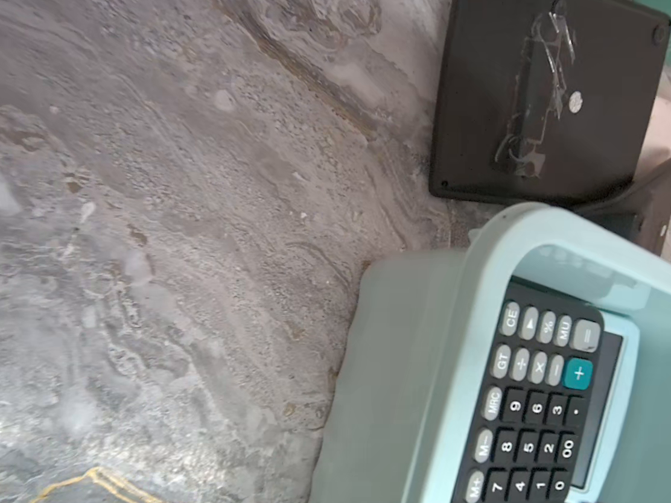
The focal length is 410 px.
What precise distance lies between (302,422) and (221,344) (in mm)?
70

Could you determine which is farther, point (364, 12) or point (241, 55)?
point (364, 12)

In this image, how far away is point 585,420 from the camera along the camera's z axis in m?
0.22

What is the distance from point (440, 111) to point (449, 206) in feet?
0.20

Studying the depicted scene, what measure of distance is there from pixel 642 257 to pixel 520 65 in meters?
0.15

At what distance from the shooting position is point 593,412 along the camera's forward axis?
230 millimetres

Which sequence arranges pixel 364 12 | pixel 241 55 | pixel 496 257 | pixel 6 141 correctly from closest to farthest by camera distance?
pixel 496 257, pixel 6 141, pixel 241 55, pixel 364 12

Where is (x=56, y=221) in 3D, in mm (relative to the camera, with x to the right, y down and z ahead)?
(-131, -12, 212)

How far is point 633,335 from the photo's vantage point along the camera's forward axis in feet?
0.76

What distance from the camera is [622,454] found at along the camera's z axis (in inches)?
9.19

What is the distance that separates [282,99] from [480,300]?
172 millimetres

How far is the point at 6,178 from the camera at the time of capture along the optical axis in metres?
0.20

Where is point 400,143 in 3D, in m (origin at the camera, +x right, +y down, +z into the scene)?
(0.044, -0.065, 0.271)

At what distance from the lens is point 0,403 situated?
206 millimetres

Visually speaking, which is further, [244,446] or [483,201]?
[483,201]

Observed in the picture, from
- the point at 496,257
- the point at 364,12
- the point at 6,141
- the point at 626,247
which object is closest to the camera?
the point at 496,257

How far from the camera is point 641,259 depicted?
0.15 m

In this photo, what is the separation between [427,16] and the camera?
273mm

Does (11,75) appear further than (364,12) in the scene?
No

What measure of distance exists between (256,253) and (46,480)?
14.9cm

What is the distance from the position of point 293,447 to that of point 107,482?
10.0 centimetres

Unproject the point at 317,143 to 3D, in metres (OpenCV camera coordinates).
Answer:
(-0.009, -0.059, 0.252)

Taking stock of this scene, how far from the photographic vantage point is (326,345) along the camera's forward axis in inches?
10.17
